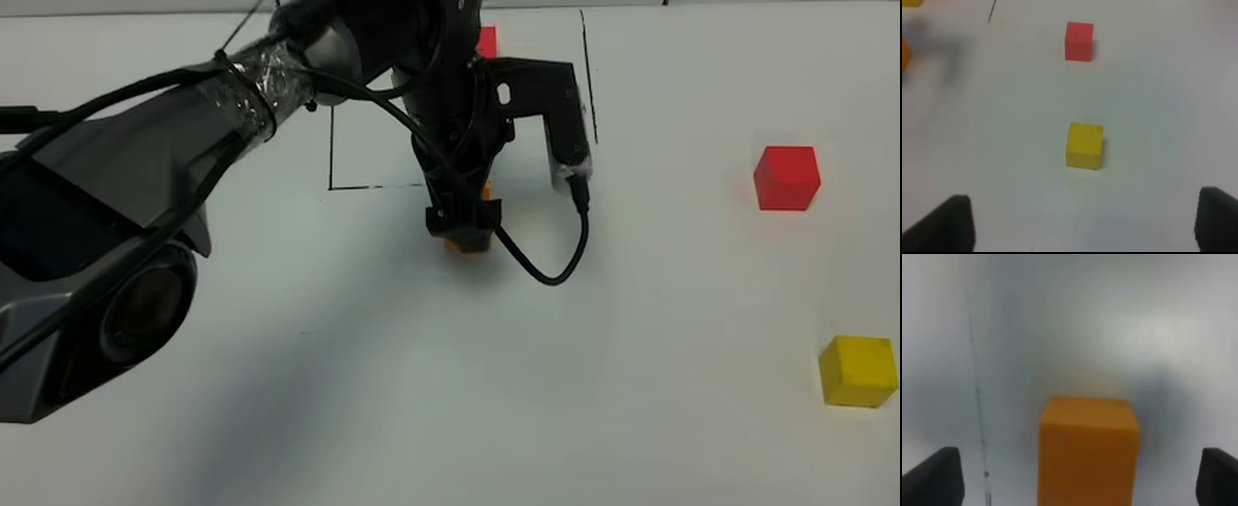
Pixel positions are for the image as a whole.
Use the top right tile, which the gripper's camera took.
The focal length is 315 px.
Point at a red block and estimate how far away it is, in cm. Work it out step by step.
Position in the image: (1079, 40)
Edges: (1077, 60), (1080, 22)
Size in the image = √((1080 − 1077)² + (60 − 22)²) = 38 px
Actual size ≈ 5.6 cm
Depth = focal length × actual size / size in the image = 315 × 5.6 / 38 = 46.4 cm
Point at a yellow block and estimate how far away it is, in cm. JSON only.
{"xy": [1083, 146], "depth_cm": 36.1}
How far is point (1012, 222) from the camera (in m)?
0.348
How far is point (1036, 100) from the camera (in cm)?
45.0
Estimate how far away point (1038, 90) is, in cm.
46.2
